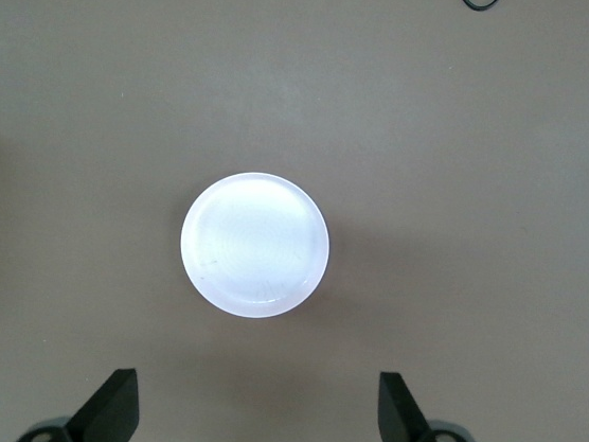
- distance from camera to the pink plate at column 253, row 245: 52.7 centimeters
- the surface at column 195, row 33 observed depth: 49.3 centimeters
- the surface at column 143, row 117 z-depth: 50.9 centimeters
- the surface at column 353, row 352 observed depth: 55.4 centimeters
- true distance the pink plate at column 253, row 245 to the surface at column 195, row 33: 26.6 centimeters
